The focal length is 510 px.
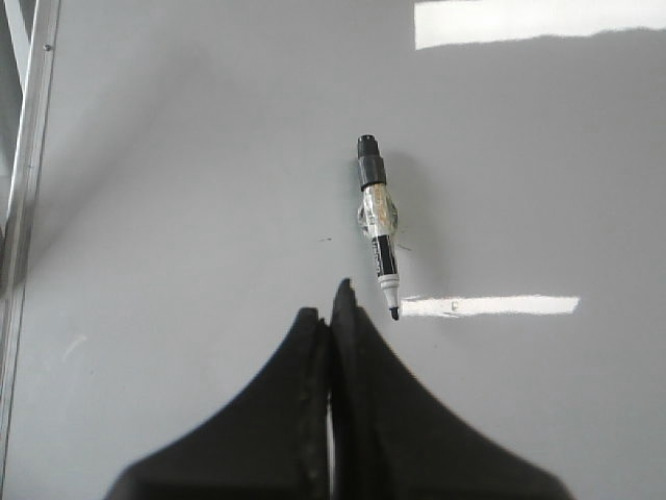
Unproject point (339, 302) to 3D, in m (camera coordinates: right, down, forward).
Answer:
(0.001, 0.019, 0.128)

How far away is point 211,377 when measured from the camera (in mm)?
368

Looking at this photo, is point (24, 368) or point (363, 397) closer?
point (363, 397)

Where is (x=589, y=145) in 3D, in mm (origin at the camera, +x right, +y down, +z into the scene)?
(193, -62, 389)

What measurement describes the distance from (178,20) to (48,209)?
18.7 cm

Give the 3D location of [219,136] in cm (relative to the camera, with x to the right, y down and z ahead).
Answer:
(-9.2, -7.2, 40.8)

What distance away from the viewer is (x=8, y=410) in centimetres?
37.2

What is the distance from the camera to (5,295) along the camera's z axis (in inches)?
15.33

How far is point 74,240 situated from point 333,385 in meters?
0.351

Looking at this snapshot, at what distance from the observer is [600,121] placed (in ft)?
1.288

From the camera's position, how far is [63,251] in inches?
15.55

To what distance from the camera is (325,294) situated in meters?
0.377

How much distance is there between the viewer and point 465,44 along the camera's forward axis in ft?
1.355

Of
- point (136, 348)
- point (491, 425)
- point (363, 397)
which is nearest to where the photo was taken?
point (363, 397)

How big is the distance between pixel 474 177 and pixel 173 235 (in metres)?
0.234

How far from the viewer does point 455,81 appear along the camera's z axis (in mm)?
407

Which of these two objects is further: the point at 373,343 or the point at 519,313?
the point at 519,313

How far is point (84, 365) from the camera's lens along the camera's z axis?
376 millimetres

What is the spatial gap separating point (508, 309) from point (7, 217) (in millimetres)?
386

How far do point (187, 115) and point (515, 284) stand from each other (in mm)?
285

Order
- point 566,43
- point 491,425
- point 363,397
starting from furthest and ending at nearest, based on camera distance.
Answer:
point 566,43 > point 491,425 > point 363,397

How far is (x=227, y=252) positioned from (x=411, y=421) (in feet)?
1.073

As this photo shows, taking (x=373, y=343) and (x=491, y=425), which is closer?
(x=373, y=343)
